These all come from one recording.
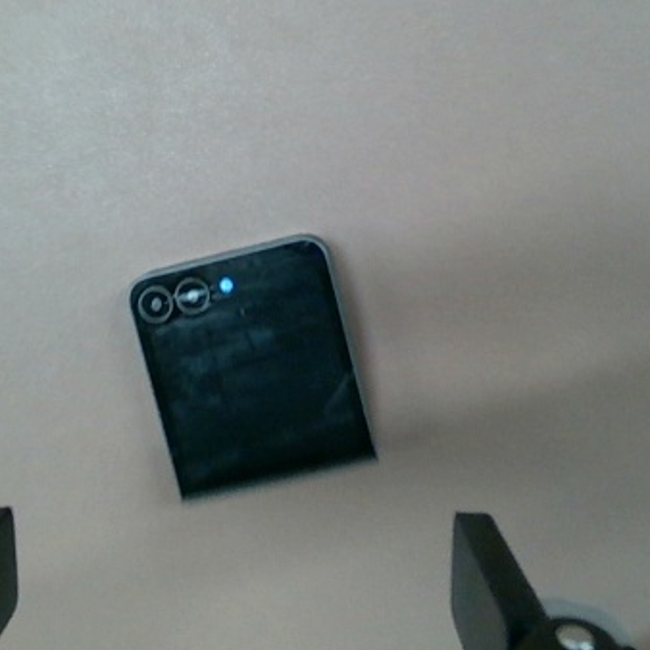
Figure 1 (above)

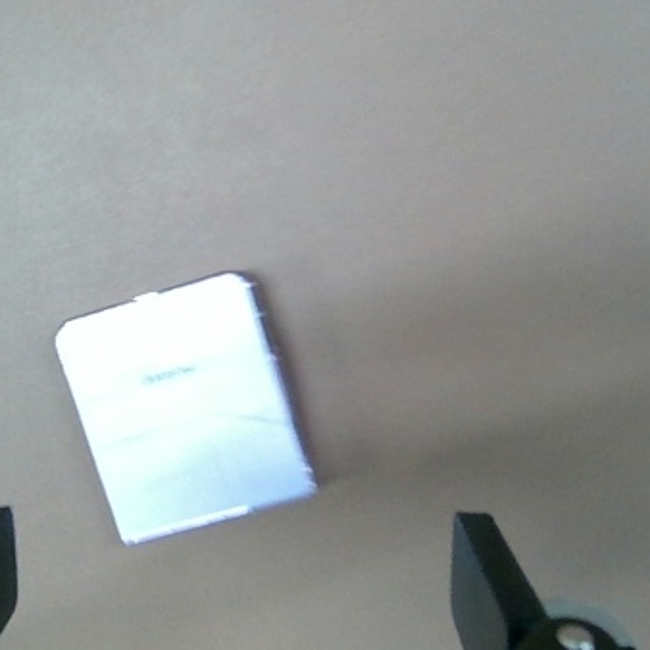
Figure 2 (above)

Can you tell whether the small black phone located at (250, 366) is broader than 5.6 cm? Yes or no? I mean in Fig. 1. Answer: Yes.
